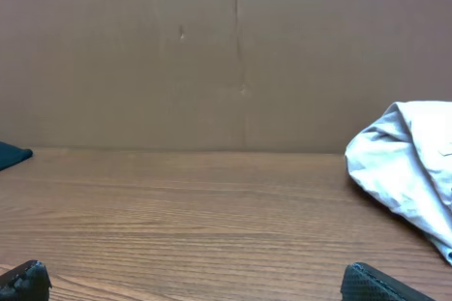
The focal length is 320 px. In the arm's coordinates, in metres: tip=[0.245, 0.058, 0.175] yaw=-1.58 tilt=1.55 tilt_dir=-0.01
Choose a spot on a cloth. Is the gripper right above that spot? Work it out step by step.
Cloth: pixel (426, 158)
Spot straight below the gripper: below the image
Error right in the image ≈ 0.261 m
Error up in the image ≈ 0.261 m
Image right, in the arm's axes = (cos(yaw), sin(yaw)) = (cos(-1.58), sin(-1.58)) = (-0.009, -1.000)
Image up, in the arm's axes = (-sin(yaw), cos(yaw)) = (1.000, -0.009)
Move = error right · image right + error up · image up = 0.261 · (-0.009, -1.000) + 0.261 · (1.000, -0.009) = (0.259, -0.263) m
New position = tip + move = (0.245, 0.058) + (0.259, -0.263) = (0.504, -0.205) m
Distance to move = √(0.259² + (-0.263)²) = 0.369 m
Lined up (within 0.02 m)? 0.369 ≥ 0.02, so no
